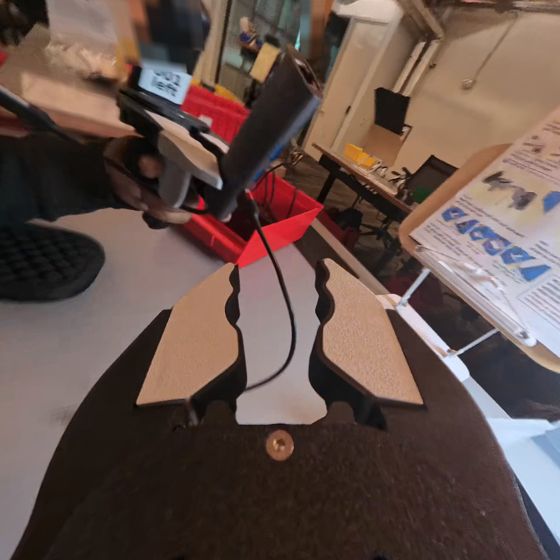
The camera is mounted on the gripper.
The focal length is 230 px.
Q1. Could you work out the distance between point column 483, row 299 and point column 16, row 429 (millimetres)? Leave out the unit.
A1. 559

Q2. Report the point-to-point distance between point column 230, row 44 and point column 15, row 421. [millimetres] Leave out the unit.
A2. 5384

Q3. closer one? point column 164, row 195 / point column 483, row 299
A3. point column 164, row 195

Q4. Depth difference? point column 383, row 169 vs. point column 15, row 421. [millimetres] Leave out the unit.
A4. 2012

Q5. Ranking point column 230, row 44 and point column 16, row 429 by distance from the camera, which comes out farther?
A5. point column 230, row 44

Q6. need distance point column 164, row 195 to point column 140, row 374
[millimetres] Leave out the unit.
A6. 171

